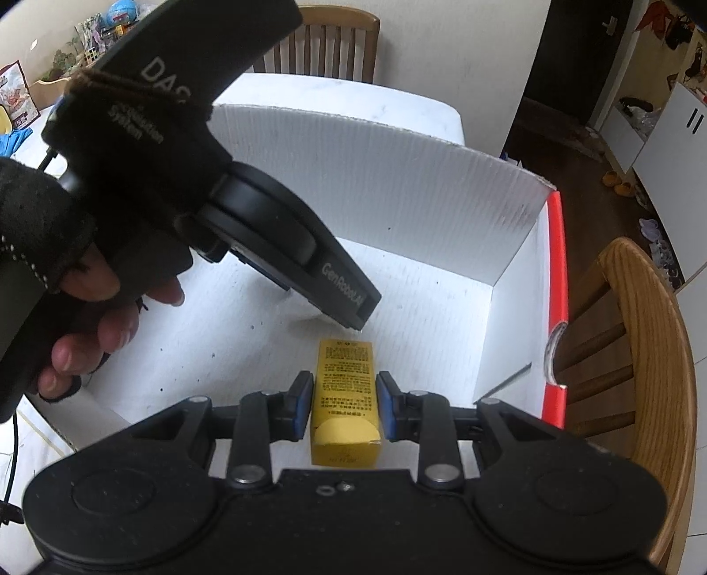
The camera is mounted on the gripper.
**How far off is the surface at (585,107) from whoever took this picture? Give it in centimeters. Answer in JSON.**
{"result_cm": 185.1}

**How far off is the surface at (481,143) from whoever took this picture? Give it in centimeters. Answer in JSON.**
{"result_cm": 112.4}

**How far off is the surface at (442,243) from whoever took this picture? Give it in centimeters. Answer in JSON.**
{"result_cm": 23.4}

